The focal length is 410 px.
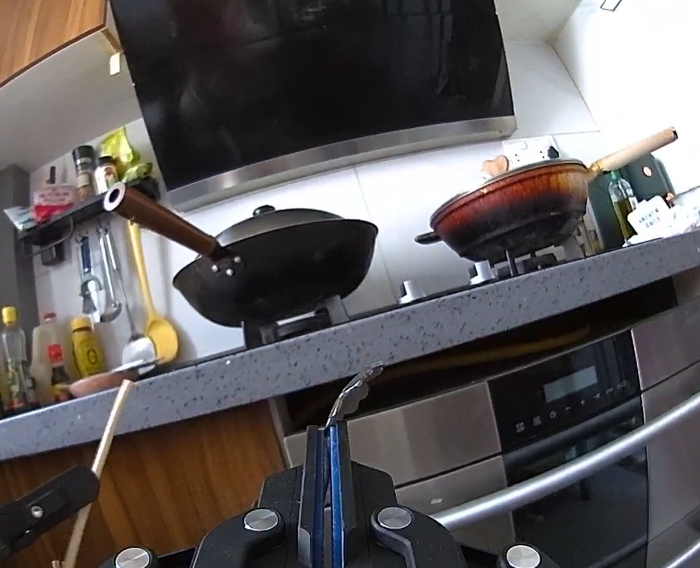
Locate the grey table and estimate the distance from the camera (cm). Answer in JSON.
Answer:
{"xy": [394, 322], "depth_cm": 35.0}

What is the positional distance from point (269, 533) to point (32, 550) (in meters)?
0.527

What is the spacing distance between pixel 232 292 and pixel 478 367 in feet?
1.163

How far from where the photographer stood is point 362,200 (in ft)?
3.285

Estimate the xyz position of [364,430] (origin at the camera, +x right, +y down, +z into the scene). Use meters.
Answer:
(0.014, 0.134, 0.362)

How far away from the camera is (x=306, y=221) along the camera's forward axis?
579 millimetres

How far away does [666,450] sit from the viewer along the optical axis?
1.200 ft

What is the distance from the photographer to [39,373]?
0.719 m

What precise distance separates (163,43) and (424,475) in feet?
3.147

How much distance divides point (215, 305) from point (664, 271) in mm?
614

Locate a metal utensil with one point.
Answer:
[351, 393]

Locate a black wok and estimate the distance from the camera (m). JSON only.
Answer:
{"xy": [280, 268], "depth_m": 0.580}

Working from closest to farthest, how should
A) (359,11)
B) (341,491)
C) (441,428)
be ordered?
(341,491) → (441,428) → (359,11)

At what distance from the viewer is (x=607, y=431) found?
0.370 meters

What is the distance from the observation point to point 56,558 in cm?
31.7

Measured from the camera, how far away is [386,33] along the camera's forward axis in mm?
849

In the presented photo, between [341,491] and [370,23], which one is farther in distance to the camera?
[370,23]

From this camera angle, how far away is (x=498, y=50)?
89.8cm

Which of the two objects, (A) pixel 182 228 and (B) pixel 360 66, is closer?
(A) pixel 182 228

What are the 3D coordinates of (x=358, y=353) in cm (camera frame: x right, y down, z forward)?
(0.7, 5.9, 34.5)
